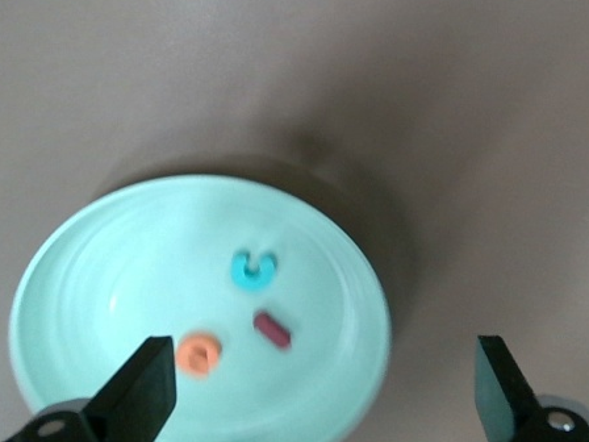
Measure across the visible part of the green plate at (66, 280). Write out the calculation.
Real size ≈ 19.5 cm
Edges: (9, 319), (388, 319)
Apparent size = 388 - 9 = 379 px
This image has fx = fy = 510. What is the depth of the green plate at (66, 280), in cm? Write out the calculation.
Distance from the camera = focal length * real size / apparent size = 510 * 19.5 / 379 = 26.2 cm
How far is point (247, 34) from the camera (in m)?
0.254
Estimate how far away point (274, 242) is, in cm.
28.1
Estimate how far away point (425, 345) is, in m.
0.319
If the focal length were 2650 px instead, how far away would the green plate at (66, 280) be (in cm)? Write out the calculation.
Distance from the camera = focal length * real size / apparent size = 2650 * 19.5 / 379 = 136.3 cm
